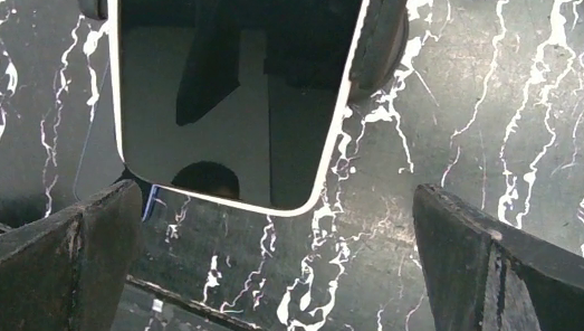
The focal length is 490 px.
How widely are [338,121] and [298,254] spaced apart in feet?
0.795

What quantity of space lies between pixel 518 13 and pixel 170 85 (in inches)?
10.51

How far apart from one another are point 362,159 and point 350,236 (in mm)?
59

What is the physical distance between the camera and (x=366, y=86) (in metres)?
0.142

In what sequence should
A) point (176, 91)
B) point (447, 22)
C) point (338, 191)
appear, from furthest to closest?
point (338, 191) > point (447, 22) > point (176, 91)

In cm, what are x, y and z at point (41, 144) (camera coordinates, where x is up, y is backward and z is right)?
(1.9, -43.2, -22.2)

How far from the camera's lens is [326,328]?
15.12 inches

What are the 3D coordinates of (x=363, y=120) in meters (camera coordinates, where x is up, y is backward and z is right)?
(0.034, -0.357, 0.053)

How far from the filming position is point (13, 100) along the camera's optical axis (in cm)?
43.5

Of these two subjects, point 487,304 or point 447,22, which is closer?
point 487,304

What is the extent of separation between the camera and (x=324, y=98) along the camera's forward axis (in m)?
0.150

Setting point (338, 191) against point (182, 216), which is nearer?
point (338, 191)

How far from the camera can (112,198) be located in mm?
128

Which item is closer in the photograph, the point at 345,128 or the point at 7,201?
the point at 345,128

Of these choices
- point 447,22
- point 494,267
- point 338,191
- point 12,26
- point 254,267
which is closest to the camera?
point 494,267

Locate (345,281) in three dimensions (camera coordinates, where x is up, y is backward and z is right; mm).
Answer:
(-88, -375, 41)

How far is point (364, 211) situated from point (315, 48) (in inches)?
9.41

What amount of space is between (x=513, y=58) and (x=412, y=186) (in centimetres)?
11.2

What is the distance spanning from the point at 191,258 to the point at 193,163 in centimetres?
25.2

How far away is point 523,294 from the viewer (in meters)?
0.080

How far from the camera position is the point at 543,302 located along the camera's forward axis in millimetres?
73

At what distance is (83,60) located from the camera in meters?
0.411

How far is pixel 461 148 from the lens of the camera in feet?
1.120
